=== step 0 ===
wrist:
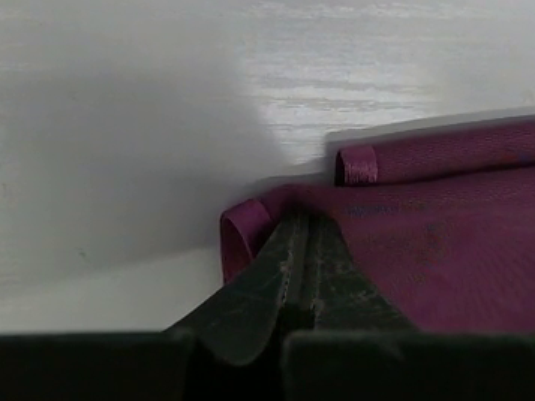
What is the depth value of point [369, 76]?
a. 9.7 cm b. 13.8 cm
b.
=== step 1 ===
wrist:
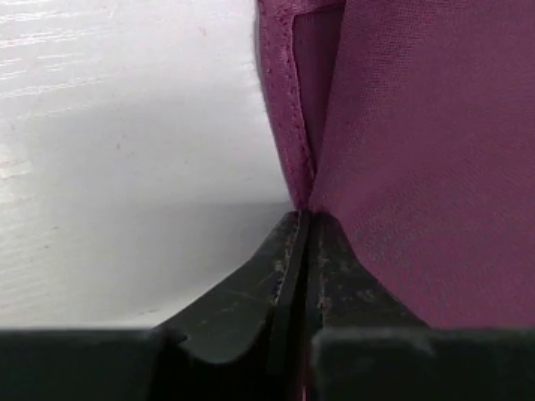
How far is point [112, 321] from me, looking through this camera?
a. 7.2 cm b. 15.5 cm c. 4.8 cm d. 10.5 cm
b.
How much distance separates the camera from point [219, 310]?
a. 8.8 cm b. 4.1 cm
a.
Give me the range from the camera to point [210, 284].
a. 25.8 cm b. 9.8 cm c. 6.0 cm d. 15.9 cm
b.
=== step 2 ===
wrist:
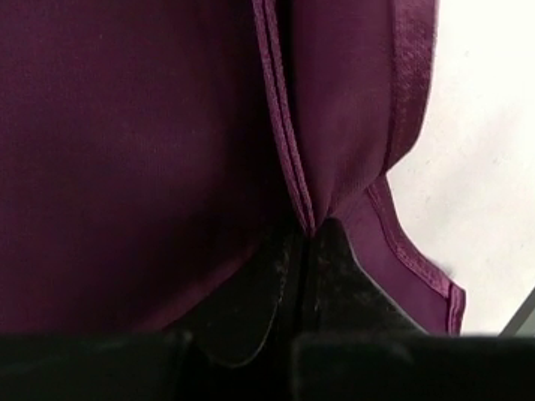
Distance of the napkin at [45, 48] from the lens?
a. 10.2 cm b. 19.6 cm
a.
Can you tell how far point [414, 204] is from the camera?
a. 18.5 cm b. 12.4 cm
a.
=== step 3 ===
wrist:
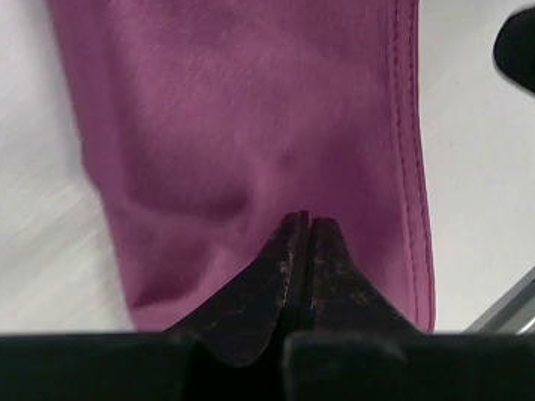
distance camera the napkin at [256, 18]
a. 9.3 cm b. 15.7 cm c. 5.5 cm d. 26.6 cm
b.
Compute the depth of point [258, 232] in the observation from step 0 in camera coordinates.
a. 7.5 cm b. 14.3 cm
b.
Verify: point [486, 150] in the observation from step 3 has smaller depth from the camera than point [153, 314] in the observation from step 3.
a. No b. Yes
a.
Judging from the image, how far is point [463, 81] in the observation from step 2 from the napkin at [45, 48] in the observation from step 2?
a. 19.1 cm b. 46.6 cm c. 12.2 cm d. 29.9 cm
c.
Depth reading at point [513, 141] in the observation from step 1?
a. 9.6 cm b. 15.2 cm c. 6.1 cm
b.
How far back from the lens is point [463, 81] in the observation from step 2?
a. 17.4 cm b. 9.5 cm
a.
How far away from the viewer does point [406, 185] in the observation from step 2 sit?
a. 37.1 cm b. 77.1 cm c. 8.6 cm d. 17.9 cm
d.
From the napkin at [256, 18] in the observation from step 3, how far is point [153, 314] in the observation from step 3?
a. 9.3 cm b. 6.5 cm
a.
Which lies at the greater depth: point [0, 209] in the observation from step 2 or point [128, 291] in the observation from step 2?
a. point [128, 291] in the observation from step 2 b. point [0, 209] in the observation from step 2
a.
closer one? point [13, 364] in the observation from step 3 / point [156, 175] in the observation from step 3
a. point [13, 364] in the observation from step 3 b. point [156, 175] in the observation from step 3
a.
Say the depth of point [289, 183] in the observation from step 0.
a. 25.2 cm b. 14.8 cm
b.
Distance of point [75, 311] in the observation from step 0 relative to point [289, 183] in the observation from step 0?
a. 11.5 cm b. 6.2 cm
b.
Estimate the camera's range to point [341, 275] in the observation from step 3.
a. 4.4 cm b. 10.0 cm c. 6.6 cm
b.
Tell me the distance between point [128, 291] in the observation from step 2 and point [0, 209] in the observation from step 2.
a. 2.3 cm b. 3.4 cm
b.
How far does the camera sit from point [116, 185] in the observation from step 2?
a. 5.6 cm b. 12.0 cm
b.
